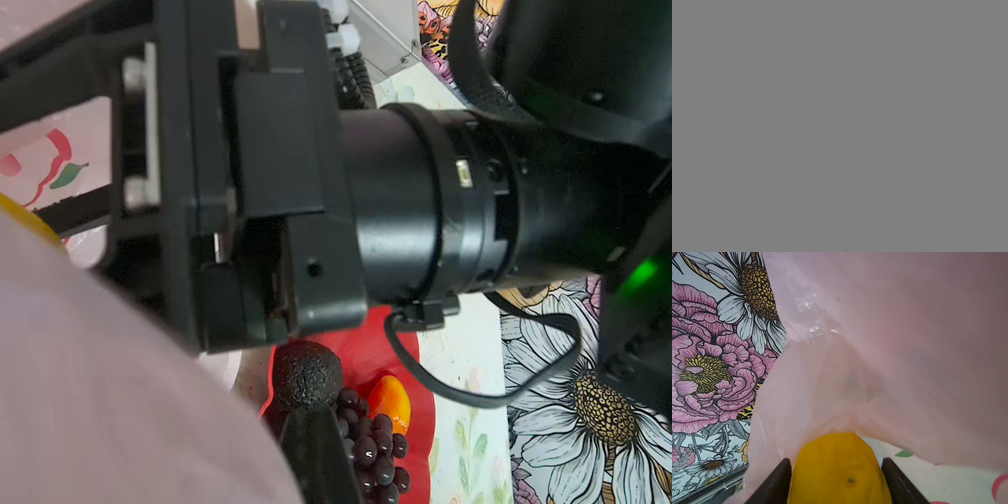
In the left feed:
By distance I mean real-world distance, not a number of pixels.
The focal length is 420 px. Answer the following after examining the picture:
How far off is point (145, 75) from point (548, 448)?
2.804 ft

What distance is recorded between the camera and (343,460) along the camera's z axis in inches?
3.32

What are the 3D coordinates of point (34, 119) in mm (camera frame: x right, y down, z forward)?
(-68, -28, 88)

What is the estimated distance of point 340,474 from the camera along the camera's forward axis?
0.262 ft

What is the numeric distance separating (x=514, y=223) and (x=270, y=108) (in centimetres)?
6.9

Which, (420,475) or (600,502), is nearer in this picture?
(420,475)

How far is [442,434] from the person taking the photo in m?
0.58

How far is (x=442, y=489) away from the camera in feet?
1.86

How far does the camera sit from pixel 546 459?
0.76 metres

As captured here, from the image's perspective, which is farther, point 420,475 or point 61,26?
point 420,475

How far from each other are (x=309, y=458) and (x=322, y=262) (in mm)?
35

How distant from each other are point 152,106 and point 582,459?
0.85m

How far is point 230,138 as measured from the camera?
0.08 metres

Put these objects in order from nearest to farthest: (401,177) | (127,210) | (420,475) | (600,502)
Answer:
(127,210)
(401,177)
(420,475)
(600,502)

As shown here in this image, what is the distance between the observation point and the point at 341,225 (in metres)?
0.08

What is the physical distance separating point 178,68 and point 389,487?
356 millimetres

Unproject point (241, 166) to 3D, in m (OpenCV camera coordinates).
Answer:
(-0.019, -0.016, 0.079)

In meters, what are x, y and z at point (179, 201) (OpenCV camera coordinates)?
(-0.029, -0.009, 0.074)

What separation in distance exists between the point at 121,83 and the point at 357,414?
370 millimetres

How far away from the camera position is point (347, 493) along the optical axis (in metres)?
0.08

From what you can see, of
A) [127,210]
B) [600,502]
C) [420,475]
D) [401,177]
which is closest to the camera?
[127,210]

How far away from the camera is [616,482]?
702 millimetres

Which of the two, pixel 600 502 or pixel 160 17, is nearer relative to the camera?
pixel 160 17
